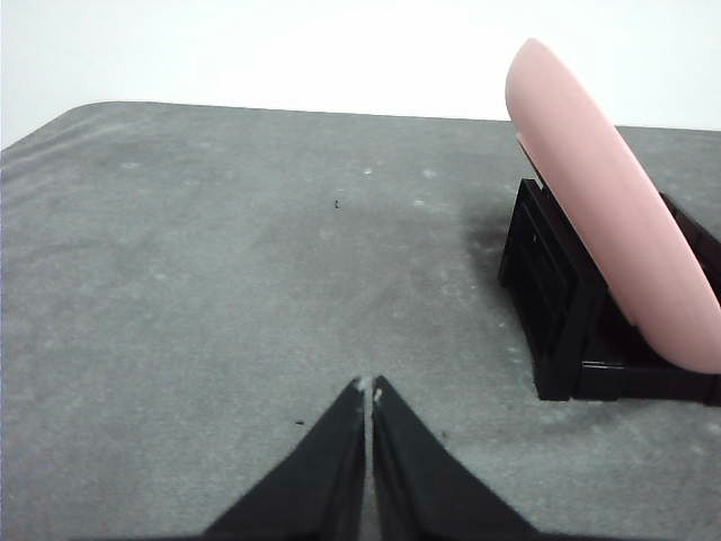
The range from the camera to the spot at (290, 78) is 26.8 inches.
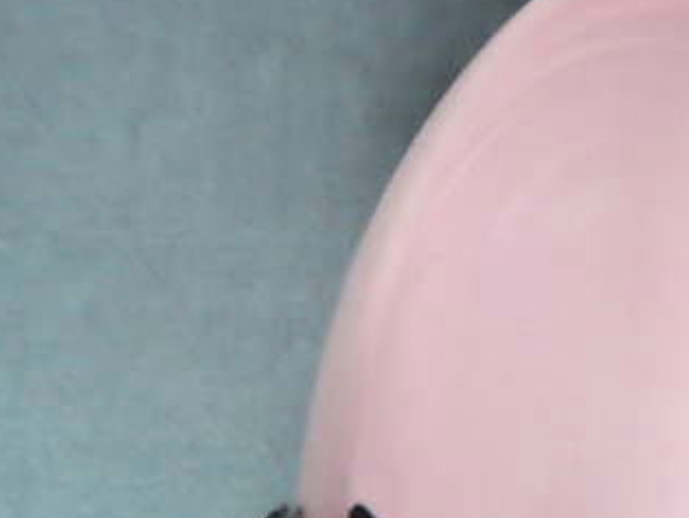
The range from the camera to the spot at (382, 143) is 15.4 inches.
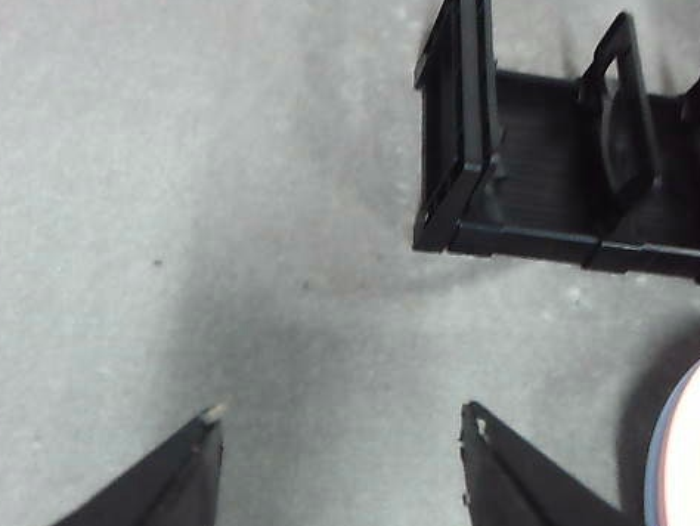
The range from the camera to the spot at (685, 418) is 12.4 inches.
